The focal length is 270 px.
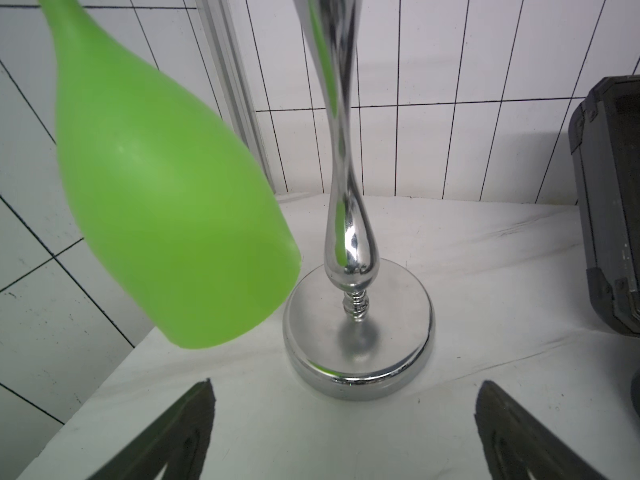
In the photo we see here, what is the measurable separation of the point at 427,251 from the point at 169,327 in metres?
0.29

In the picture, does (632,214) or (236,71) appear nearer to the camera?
(632,214)

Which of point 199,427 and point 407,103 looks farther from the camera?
point 407,103

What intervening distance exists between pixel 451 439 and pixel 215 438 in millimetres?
172

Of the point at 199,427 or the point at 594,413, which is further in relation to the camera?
the point at 594,413

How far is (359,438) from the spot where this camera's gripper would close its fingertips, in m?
0.13

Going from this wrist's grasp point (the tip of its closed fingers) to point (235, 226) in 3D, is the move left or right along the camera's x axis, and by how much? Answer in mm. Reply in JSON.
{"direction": "left", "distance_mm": 39}

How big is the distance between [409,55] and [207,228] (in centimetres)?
36.9

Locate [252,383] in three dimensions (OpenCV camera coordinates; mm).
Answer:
(-58, 116, 235)

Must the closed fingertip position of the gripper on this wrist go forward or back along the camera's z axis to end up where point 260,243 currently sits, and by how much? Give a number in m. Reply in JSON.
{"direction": "forward", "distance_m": 0.026}

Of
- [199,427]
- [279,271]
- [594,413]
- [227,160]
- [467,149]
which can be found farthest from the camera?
[467,149]

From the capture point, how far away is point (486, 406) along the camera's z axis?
3.25 inches

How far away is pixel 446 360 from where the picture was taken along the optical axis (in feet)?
0.74

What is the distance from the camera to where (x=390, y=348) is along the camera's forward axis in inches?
8.72

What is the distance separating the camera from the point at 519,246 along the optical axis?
1.038 ft

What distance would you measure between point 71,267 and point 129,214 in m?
0.25

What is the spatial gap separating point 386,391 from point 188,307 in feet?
0.54

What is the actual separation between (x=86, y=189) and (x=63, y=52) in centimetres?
4.1

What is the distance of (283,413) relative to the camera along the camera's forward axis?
0.699ft

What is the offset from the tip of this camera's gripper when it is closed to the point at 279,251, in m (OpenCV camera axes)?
(-0.024, -0.045, 0.036)

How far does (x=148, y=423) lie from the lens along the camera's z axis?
222 mm

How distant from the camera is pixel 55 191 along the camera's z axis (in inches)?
10.12

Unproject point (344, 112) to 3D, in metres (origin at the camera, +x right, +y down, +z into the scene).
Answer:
(0.015, -0.071, 0.160)

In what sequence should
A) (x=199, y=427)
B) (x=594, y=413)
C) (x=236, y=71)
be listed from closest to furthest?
(x=199, y=427)
(x=594, y=413)
(x=236, y=71)

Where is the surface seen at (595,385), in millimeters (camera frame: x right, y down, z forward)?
(211, 104, 195)

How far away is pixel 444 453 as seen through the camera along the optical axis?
0.586 feet

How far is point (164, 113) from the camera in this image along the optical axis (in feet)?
0.32
